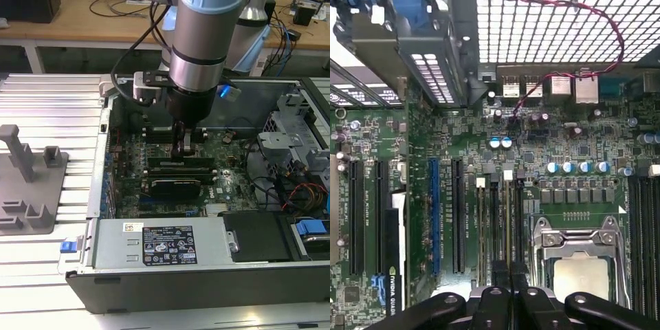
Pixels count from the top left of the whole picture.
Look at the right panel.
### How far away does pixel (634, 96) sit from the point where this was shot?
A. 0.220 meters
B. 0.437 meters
A

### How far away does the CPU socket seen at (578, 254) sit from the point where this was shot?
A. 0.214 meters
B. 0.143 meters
A

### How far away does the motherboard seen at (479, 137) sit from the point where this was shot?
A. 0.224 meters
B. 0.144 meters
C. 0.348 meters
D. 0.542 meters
A

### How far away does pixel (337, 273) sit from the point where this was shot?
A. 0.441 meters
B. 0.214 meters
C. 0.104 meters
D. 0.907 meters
B

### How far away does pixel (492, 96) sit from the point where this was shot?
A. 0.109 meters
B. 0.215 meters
B

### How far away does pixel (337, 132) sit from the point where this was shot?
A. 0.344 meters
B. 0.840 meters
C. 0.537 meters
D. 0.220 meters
D

